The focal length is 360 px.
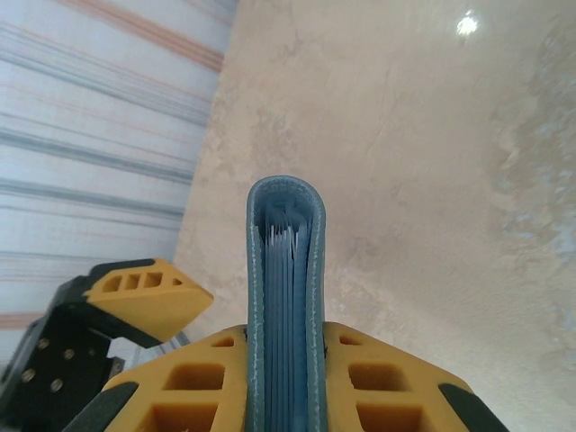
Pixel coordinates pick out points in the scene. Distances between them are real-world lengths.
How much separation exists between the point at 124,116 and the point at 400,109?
478 mm

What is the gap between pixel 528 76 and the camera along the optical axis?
9.31 inches

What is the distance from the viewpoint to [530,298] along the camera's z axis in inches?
8.58

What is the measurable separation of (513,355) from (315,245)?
208 millimetres

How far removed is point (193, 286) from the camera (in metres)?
0.187

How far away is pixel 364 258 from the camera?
0.320m

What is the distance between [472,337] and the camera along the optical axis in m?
0.241

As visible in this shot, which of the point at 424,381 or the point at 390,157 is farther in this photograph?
the point at 390,157

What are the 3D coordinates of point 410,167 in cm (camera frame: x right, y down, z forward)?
(10.5, -3.8, 29.6)

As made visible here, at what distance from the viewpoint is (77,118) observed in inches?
22.07

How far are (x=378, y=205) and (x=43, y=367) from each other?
10.28 inches

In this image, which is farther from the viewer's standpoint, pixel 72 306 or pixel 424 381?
pixel 72 306

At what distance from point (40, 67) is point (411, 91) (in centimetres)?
52.7

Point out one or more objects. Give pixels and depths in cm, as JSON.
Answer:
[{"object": "card holder", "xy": [286, 271], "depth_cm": 8.5}]

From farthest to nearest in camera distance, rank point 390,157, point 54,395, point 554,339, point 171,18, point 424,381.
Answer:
1. point 171,18
2. point 390,157
3. point 554,339
4. point 54,395
5. point 424,381

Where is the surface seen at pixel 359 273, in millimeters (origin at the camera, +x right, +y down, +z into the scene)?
(67, 54, 321)

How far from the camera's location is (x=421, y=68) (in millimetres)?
302

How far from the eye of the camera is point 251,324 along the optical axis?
0.237 ft
